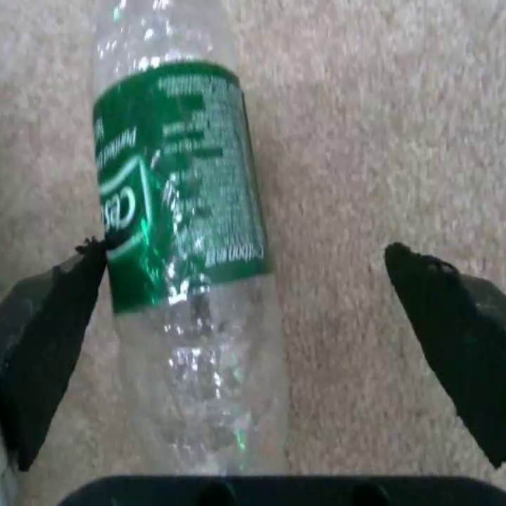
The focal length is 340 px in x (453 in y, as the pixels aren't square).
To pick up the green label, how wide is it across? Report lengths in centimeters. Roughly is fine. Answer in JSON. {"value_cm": 5}
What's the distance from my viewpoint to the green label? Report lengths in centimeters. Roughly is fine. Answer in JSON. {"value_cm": 11}
